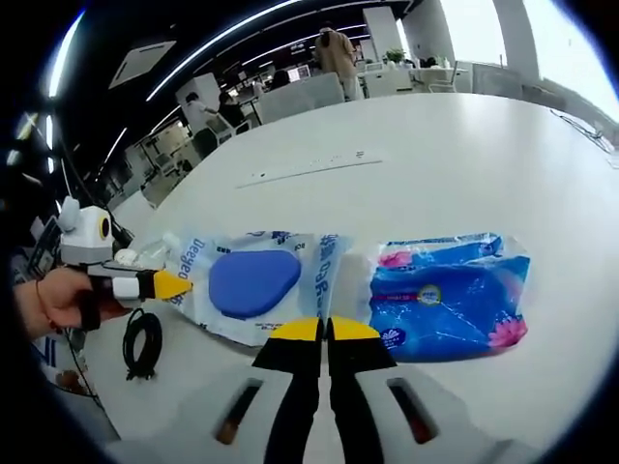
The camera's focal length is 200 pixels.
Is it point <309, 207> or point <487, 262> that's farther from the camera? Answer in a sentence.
From the camera's viewpoint, the farther of point <309, 207> and point <487, 262> is point <309, 207>.
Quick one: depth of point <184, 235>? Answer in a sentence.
The image puts point <184, 235> at a depth of 33.9 cm.
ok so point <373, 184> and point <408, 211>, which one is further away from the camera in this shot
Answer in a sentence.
Of point <373, 184> and point <408, 211>, the one with the larger depth is point <373, 184>.
